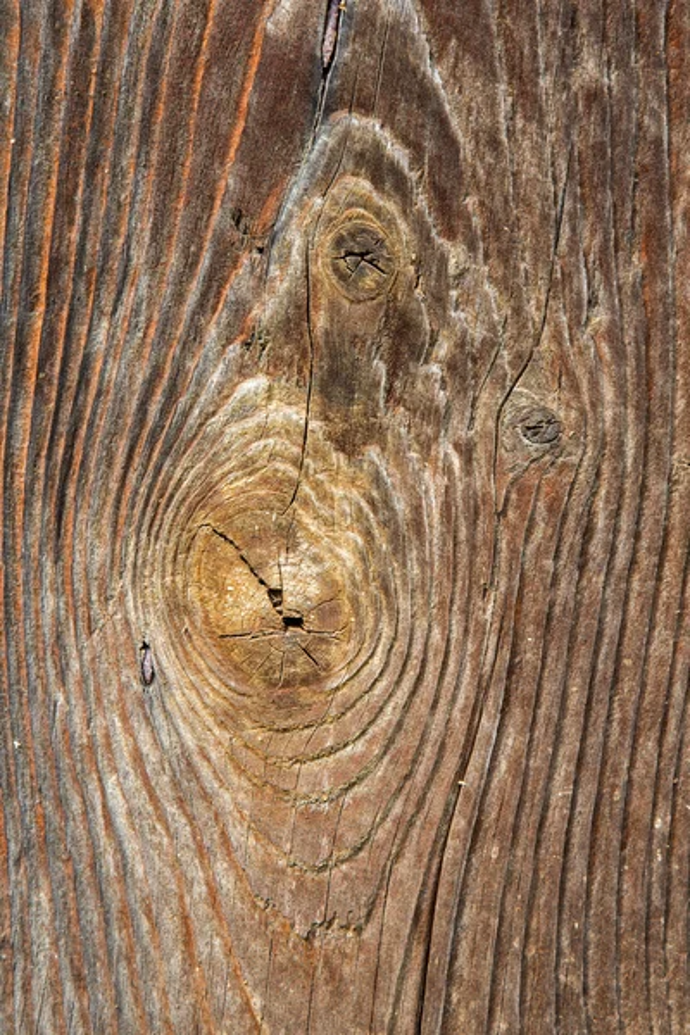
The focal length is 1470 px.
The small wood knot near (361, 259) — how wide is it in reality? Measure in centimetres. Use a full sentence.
Measured across, the small wood knot near (361, 259) comes to 1.3 centimetres.

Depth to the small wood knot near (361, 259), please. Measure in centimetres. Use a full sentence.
The camera sees the small wood knot near (361, 259) at a depth of 30.4 centimetres.

